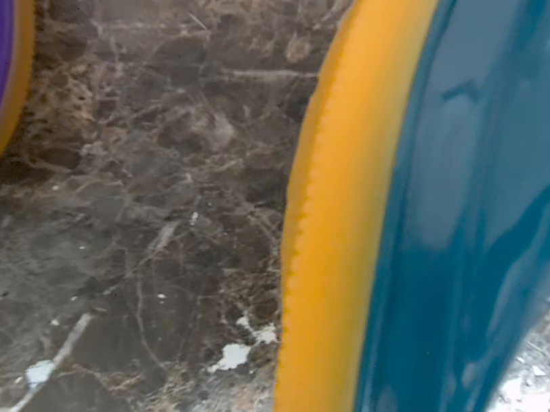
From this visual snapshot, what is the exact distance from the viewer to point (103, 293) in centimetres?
15.6

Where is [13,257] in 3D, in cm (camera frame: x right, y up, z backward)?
(-8.4, -1.6, -15.9)

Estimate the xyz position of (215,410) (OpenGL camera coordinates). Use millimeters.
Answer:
(-18, -63, -152)

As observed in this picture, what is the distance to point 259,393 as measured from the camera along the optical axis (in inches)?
5.93

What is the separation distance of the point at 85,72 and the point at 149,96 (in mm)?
22

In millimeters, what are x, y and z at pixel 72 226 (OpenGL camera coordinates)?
(-65, -6, -158)

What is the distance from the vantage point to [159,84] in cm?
15.5

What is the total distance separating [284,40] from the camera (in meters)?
0.151

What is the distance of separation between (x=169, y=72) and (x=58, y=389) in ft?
0.341

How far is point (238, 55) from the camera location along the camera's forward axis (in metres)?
0.153

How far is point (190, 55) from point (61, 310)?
8.9cm

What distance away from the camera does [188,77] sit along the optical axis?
15.4 centimetres

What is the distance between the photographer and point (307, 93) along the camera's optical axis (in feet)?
0.493

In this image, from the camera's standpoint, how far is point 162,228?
0.154 metres

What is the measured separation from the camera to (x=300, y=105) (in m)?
0.150
